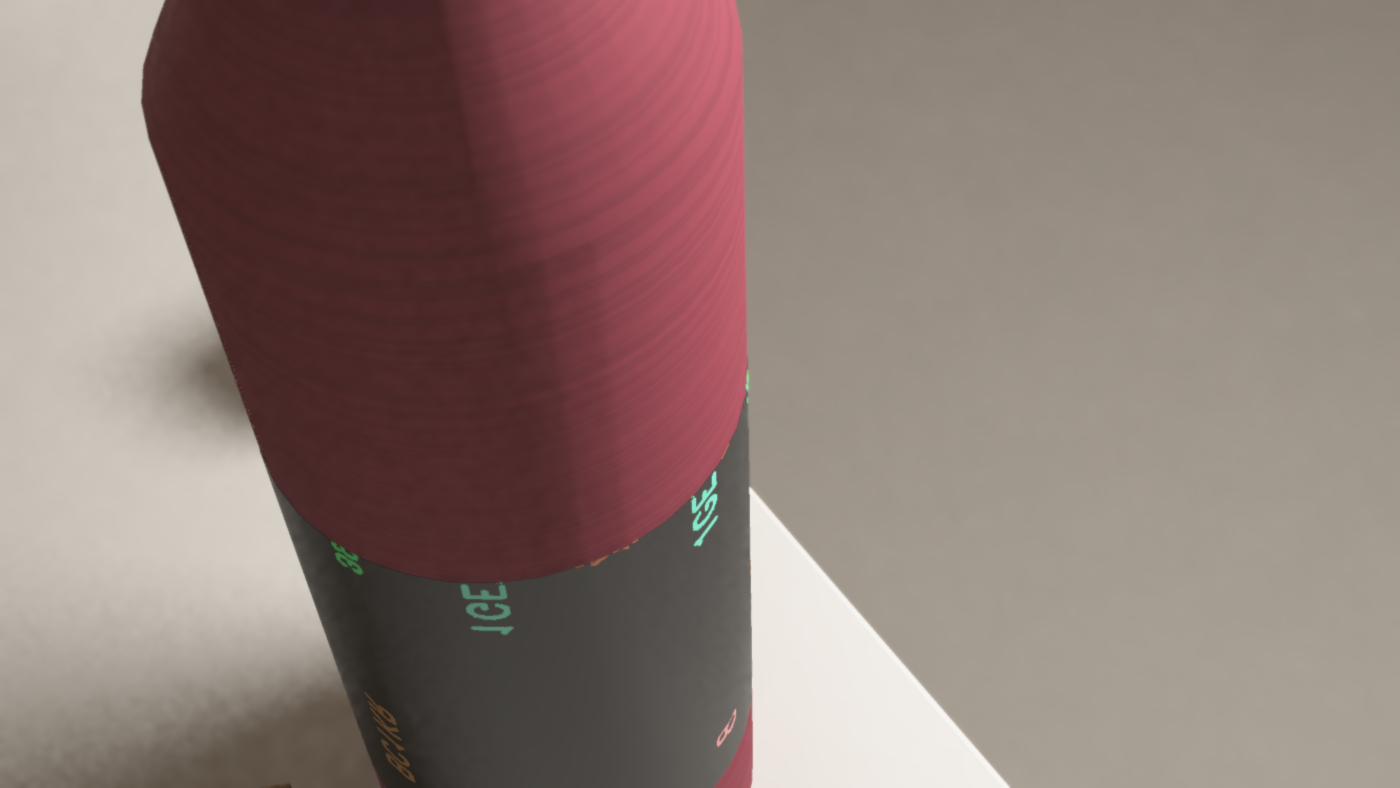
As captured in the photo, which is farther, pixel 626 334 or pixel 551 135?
pixel 626 334

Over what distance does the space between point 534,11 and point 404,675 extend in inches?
5.92

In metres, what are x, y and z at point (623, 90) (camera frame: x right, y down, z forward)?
(-0.010, -0.041, 0.266)

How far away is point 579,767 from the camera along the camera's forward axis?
15.14 inches

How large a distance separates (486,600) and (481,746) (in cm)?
5.5

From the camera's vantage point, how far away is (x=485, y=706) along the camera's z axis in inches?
14.28

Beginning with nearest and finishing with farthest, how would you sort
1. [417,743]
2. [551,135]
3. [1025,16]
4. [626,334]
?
[551,135] < [626,334] < [417,743] < [1025,16]

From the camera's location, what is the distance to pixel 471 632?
34.1 cm

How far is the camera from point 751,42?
1.593 metres

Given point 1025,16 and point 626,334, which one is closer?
point 626,334

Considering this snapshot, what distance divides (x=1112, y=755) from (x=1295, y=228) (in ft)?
1.513

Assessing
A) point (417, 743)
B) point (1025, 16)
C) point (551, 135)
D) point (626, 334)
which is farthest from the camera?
point (1025, 16)

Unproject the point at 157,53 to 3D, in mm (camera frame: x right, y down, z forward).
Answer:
(-77, -48, 281)

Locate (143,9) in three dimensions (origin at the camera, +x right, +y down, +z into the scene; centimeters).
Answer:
(-18.0, -12.4, 64.2)

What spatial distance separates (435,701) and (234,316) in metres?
0.102

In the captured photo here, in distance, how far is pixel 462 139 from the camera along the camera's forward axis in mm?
258

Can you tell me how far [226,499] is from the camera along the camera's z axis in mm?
527

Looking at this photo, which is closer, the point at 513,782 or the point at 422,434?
the point at 422,434

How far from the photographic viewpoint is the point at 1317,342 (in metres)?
1.396

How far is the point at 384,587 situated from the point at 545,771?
0.067m

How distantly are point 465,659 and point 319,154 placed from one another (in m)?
0.119

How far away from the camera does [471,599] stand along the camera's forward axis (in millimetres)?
332

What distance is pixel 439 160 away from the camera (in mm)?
259
